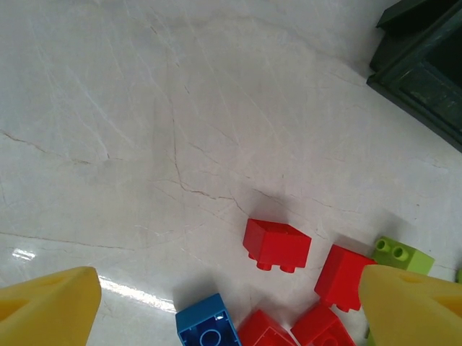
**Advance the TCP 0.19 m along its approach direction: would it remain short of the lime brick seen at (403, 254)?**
No.

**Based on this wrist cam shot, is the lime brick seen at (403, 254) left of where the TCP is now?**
No.

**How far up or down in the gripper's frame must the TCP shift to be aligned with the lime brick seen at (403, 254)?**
Down: 0.063 m.

